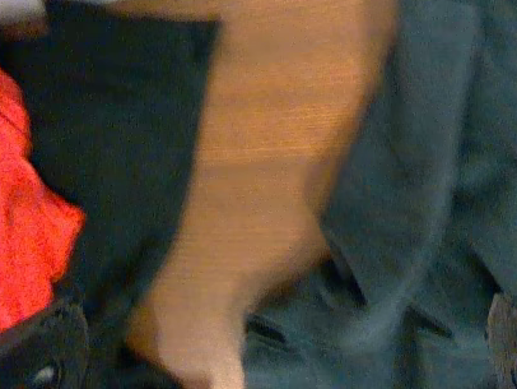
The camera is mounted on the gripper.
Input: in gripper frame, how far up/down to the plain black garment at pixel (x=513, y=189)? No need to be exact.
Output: 0.05 m down.
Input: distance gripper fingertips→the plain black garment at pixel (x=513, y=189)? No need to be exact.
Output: Approximately 0.22 m.
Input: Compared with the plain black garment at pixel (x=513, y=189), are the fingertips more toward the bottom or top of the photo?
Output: Bottom.
